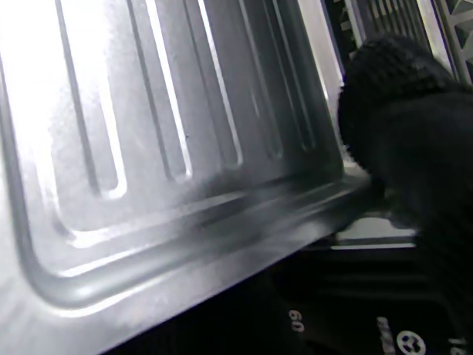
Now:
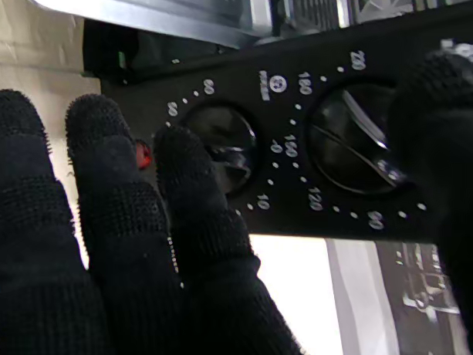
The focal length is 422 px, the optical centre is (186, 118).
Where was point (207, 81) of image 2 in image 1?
[294, 313]
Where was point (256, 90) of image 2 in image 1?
[375, 344]
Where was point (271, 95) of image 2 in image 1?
out of view
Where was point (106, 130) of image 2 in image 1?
moved
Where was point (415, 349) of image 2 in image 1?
out of view
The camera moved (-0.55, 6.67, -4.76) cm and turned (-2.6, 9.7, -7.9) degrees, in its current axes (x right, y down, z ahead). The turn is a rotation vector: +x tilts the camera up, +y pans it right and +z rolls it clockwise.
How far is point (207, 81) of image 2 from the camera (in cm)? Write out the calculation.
Match in image 1: (294, 313)
Lens distortion: small
With the camera's turn undone = (294, 313) rotated by (2.6, -9.7, 7.9) degrees = (194, 294)
Disparity in y = 294 - 81 = 213 px
Pixels from centre = 294 - 118 = 176 px
Depth = (focal length * move down - pixels from centre * move ahead) / disparity = (422 * 6.67 - 176 * (-4.76)) / 213 = (2814.74 - (-837.76)) / 213 = 3652.5 / 213 = 17.1 cm
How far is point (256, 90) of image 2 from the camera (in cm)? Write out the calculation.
Match in image 1: (375, 344)
Lens distortion: small
With the camera's turn undone = (375, 344) rotated by (2.6, -9.7, 7.9) degrees = (263, 326)
Disparity in y = 326 - 90 = 236 px
Pixels from centre = 326 - 118 = 208 px
Depth = (focal length * move down - pixels from centre * move ahead) / disparity = (422 * 6.67 - 208 * (-4.76)) / 236 = (2814.74 - (-990.08)) / 236 = 3804.82 / 236 = 16.1 cm
